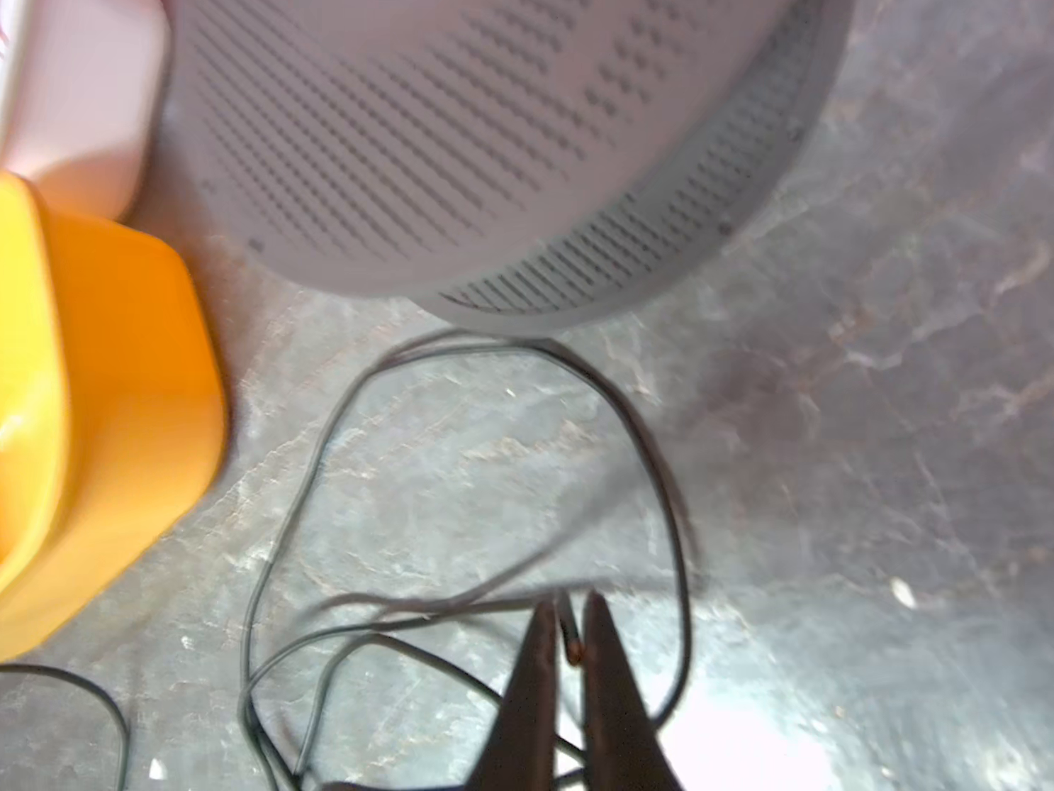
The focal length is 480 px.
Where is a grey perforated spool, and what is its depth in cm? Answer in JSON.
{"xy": [502, 154], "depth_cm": 9.7}
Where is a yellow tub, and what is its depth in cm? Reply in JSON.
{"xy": [1, 526], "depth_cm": 30.2}
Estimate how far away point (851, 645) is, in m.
0.121
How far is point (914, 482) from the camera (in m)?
0.119
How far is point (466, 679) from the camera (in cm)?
15.4
